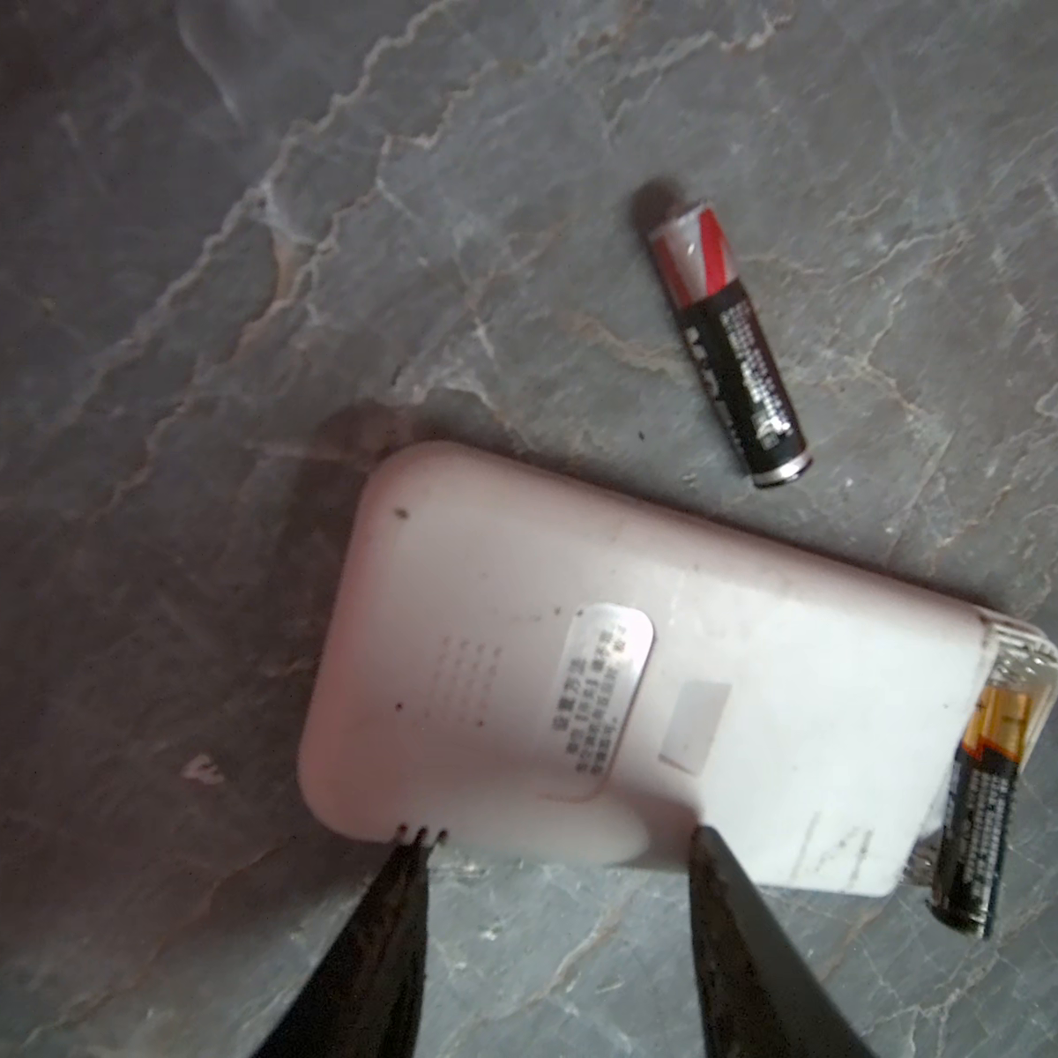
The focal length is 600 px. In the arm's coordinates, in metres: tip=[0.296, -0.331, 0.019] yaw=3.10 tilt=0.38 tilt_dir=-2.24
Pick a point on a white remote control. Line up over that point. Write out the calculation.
White remote control: pixel (497, 642)
Going straight down, the gripper lands at: (553, 869)
Gap right in the picture ≈ -0.009 m
Gap up in the picture ≈ 0.037 m
Picture right, in the arm's axes = (cos(yaw), sin(yaw)) = (cos(3.10), sin(3.10)) = (-0.999, 0.042)
Picture up, in the arm's axes = (-sin(yaw), cos(yaw)) = (-0.042, -0.999)
Move = gap right × picture right + gap up × picture up = -0.009 × (-0.999, 0.042) + 0.037 × (-0.042, -0.999) = (0.007, -0.037) m
New position = tip + move = (0.296, -0.331) + (0.007, -0.037) = (0.303, -0.368) m
Distance to move = √(0.007² + (-0.037)²) = 0.038 m
Already lined up (within 0.02 m)? 0.038 ≥ 0.02, so no
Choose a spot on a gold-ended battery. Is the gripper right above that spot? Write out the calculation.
Gold-ended battery: pixel (987, 796)
Going straight down, the gripper lands at: (553, 869)
Gap right in the picture ≈ 0.080 m
Gap up in the picture ≈ 0.001 m
Picture right, in the arm's axes = (cos(yaw), sin(yaw)) = (cos(3.10), sin(3.10)) = (-0.999, 0.042)
Picture up, in the arm's axes = (-sin(yaw), cos(yaw)) = (-0.042, -0.999)
Move = gap right × picture right + gap up × picture up = 0.080 × (-0.999, 0.042) + 0.001 × (-0.042, -0.999) = (-0.080, 0.002) m
New position = tip + move = (0.296, -0.331) + (-0.080, 0.002) = (0.216, -0.329) m
Distance to move = √((-0.080)² + 0.002²) = 0.080 m
Lined up (within 0.02 m)? 0.080 ≥ 0.02, so no
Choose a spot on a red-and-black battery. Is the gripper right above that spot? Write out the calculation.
Red-and-black battery: pixel (726, 338)
Going straight down, the gripper lands at: (553, 869)
Gap right in the picture ≈ 0.027 m
Gap up in the picture ≈ 0.076 m
Picture right, in the arm's axes = (cos(yaw), sin(yaw)) = (cos(3.10), sin(3.10)) = (-0.999, 0.042)
Picture up, in the arm's axes = (-sin(yaw), cos(yaw)) = (-0.042, -0.999)
Move = gap right × picture right + gap up × picture up = 0.027 × (-0.999, 0.042) + 0.076 × (-0.042, -0.999) = (-0.030, -0.075) m
New position = tip + move = (0.296, -0.331) + (-0.030, -0.075) = (0.266, -0.406) m
Distance to move = √((-0.030)² + (-0.075)²) = 0.081 m
Lined up (within 0.02 m)? 0.081 ≥ 0.02, so no
